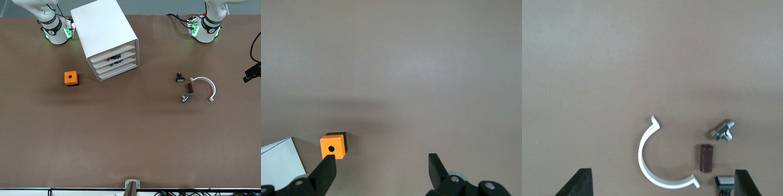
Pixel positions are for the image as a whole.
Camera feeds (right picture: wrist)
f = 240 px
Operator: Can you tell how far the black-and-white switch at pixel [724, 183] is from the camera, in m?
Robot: 0.568
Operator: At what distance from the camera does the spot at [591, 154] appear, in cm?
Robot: 58.0
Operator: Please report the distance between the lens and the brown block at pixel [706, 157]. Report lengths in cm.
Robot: 56.3
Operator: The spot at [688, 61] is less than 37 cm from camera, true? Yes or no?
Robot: No.
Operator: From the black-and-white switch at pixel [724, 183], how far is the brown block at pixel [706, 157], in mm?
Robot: 78
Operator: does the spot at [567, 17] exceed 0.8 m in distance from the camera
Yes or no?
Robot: No.
